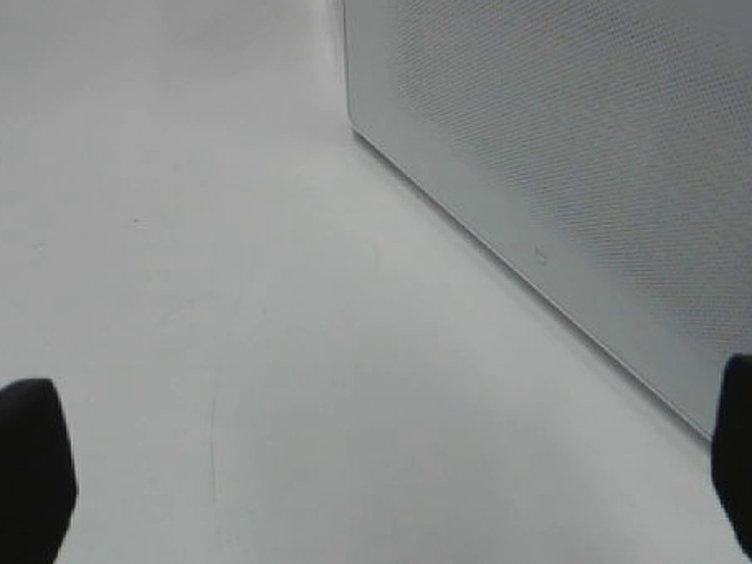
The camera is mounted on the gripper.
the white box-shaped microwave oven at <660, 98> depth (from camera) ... 12.3 inches
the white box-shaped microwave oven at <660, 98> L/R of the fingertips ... right
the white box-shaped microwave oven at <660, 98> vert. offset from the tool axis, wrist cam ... 0.8 inches up
